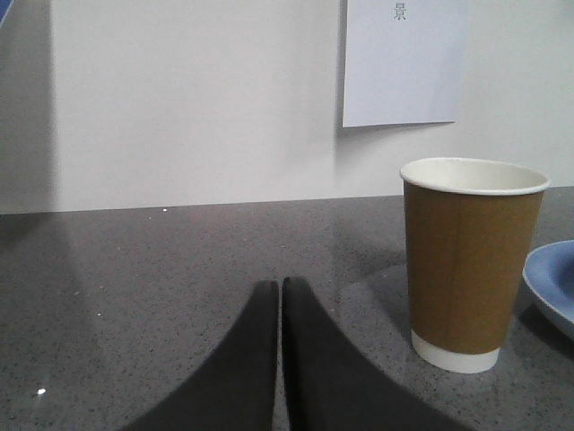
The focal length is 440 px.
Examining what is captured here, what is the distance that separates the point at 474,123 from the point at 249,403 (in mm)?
715

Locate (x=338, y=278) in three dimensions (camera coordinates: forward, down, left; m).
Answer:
(0.428, 0.077, -0.061)

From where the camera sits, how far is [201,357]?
0.317 meters

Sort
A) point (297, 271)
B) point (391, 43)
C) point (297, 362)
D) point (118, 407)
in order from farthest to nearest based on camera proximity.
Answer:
point (391, 43), point (297, 271), point (118, 407), point (297, 362)

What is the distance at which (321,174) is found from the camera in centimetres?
69.7

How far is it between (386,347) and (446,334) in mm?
51

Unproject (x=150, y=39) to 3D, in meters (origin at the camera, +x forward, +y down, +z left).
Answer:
(0.615, -0.218, 0.172)

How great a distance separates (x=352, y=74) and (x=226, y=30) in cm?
18.5

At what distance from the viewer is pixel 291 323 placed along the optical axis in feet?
0.309

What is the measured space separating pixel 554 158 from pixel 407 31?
1.085 ft

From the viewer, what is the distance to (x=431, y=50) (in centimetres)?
64.1

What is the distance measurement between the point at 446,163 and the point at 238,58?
0.392 metres

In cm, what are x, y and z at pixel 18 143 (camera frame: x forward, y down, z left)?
(63.8, -7.9, 36.6)

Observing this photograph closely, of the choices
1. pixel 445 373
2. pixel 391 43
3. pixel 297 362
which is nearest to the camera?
pixel 297 362

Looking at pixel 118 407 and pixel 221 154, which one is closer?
pixel 118 407

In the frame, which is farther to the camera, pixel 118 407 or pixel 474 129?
pixel 474 129

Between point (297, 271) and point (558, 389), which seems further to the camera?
point (297, 271)

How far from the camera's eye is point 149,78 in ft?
2.070

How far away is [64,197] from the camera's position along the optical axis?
0.668 m

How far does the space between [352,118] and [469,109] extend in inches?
7.80

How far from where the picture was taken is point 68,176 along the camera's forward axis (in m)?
0.660

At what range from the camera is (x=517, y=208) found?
9.79 inches

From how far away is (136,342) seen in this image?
0.337m
